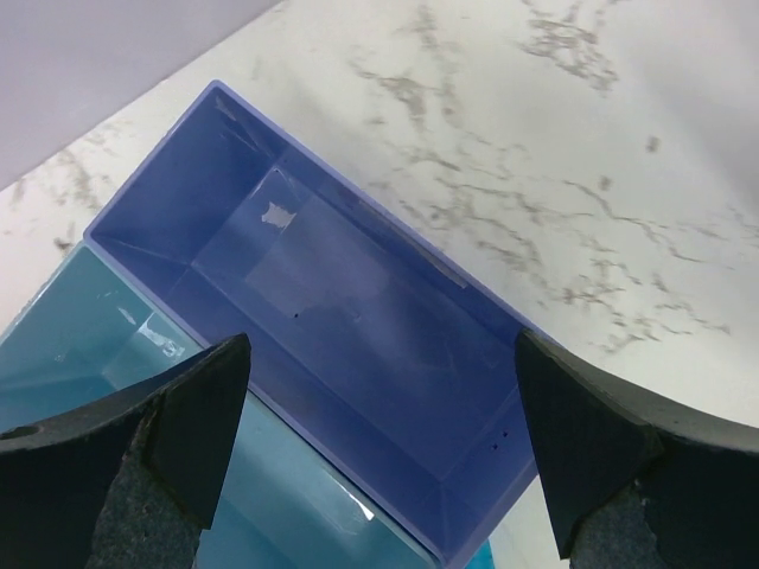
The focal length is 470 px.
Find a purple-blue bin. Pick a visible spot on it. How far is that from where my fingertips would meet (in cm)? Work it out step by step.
Where the fingertips would meet: at (381, 344), depth ≈ 14.9 cm
Purple-blue bin: at (383, 349), depth ≈ 21.4 cm
Forward = object depth - fingertip depth = 21.4 - 14.9 = 6.5 cm
Right of the fingertips ≈ 0.0 cm
Down from the fingertips ≈ 1.0 cm
Distance = √(forward² + right² + down²) = √(6.5² + 0.0² + 1.0²) = 6.6 cm
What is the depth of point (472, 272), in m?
0.220
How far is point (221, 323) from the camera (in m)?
0.196
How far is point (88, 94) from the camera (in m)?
0.235
